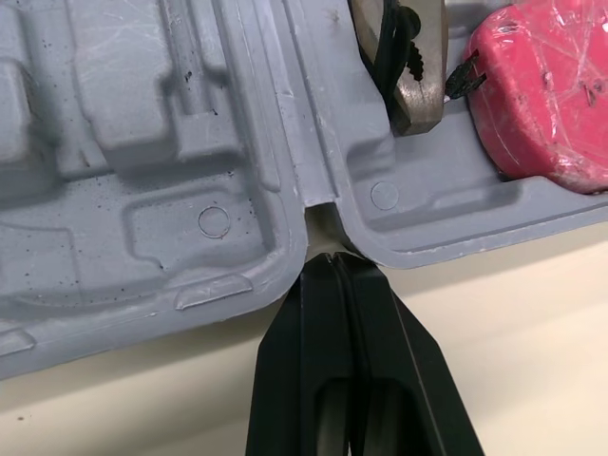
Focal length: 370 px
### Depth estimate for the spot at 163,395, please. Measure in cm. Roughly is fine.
9cm.

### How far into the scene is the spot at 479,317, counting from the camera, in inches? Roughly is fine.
4in.

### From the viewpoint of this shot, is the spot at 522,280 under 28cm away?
Yes.

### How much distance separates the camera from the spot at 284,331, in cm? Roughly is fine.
7cm.

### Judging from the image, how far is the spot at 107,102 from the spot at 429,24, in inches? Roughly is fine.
3in.

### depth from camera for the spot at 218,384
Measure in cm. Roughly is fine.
9cm.

